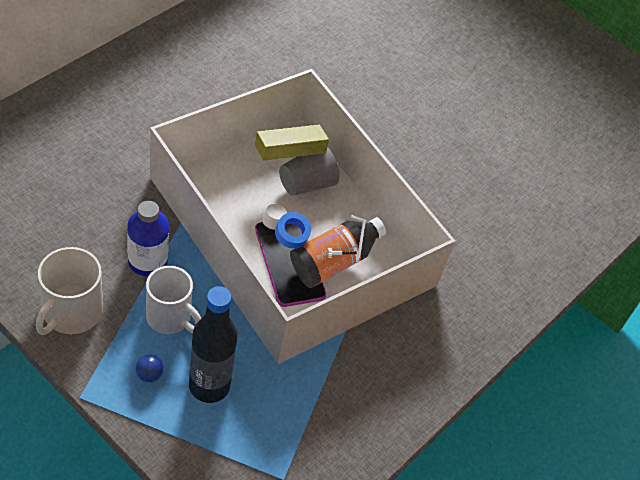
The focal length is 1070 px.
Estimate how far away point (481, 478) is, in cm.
231.4
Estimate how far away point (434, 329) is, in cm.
165.2
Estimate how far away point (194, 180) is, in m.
1.756
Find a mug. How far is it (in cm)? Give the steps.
Location: (69, 280)
Opposite edges: (69, 247), (69, 333)
Apparent size = 333 - 247 = 86 px
Physical size ~ 12.5 cm
Depth = focal length * physical size / apparent size = 1070 * 12.5 / 86 = 155.5 cm
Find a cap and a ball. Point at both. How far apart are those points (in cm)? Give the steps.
Cap: pixel (273, 215), depth ~ 168.7 cm
Ball: pixel (149, 368), depth ~ 150.0 cm
Difference across the image ~ 27.5 cm
Depth difference = 168.7 - 150.0 = 18.7 cm
Straight-line distance = sqrt(difference across the image**2 + depth difference**2) = sqrt(27.5**2 + 18.7**2) = 33.3 cm
